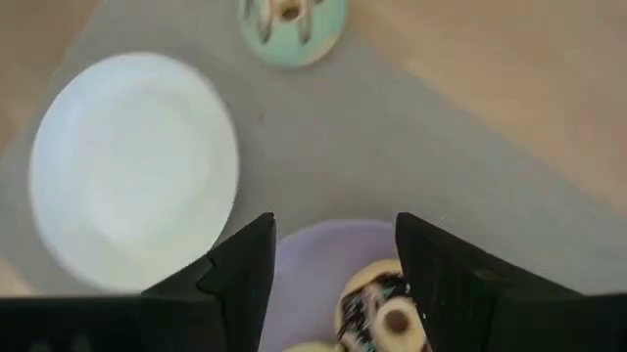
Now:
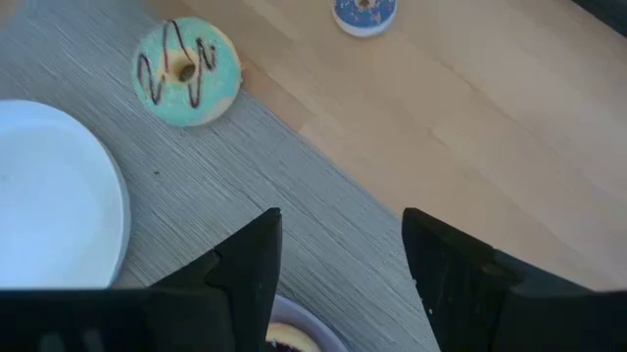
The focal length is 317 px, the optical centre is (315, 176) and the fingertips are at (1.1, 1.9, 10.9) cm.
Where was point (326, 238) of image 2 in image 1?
[436, 167]
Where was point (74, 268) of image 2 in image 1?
[184, 218]
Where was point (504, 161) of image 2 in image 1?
out of view
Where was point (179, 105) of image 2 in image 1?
[288, 41]
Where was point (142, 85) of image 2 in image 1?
[251, 25]
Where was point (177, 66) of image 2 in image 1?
[281, 7]
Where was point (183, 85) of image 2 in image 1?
[290, 22]
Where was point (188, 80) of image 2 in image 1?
[294, 19]
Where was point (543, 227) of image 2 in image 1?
out of view
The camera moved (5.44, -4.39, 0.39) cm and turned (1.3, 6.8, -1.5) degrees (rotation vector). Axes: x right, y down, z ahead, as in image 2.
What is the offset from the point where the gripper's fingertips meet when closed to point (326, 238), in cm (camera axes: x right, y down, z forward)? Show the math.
In image 1: (436, 167)
Lens distortion: small
With the camera's turn undone = (436, 167) rotated by (-1.3, -6.8, 1.5) degrees = (395, 177)
Disparity in x = 395 − 326 = 69 px
Pixels from centre = 395 − 315 = 80 px
Depth = (focal length × move right − pixels from centre × move ahead) ÷ disparity = (317 × 5.44 − 80 × 0.39) ÷ 69 = (1724.48 − 31.2) ÷ 69 = 1693.28 ÷ 69 = 24.5 cm
Right of the camera = (x − centre x) × depth ÷ focal length = (326 − 315) × 24.5 ÷ 317 = 0.9 cm
Down from the camera = (y − centre y) × depth ÷ focal length = (238 − 176) × 24.5 ÷ 317 = 4.8 cm
Offset = (right, down, depth) − fingertips = (0.9, 4.8, 24.5) − (1.1, 1.9, 10.9) = (-0.2, 2.9, 13.6) cm
Between the fingers? no
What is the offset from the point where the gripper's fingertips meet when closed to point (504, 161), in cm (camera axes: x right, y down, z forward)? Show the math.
In image 1: out of view, so can't triangulate
Depth by eye ≈ 23.1 cm
Right of the camera = (x − centre x) × depth ÷ focal length = (504 − 315) × 23.1 ÷ 317 = 13.8 cm
Down from the camera = (y − centre y) × depth ÷ focal length = (161 − 176) × 23.1 ÷ 317 = -1.1 cm
Offset = (right, down, depth) − fingertips = (13.8, -1.1, 23.1) − (1.1, 1.9, 10.9) = (12.7, -3.0, 12.2) cm
Between the fingers? no
